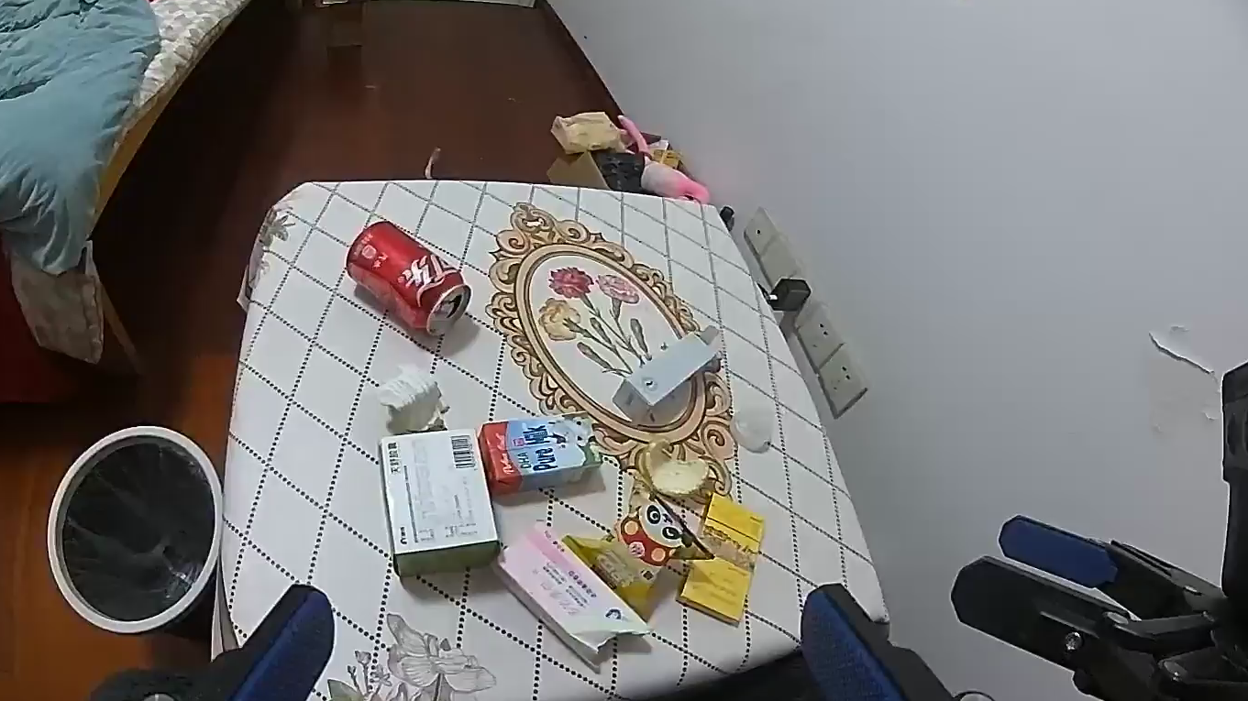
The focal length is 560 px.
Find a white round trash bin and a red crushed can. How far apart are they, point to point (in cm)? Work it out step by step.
White round trash bin: pixel (137, 510), depth: about 59.8 cm
Red crushed can: pixel (426, 290), depth: about 45.2 cm
Gap in the image plane: about 52.9 cm
Depth gap = 59.8 - 45.2 = 14.6 cm
Total distance = sqrt(gap in the image plane^2 + depth gap^2) = sqrt(52.9^2 + 14.6^2) = 54.9 cm
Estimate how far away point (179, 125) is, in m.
1.206
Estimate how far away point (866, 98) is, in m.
0.725
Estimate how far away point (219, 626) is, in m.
0.342
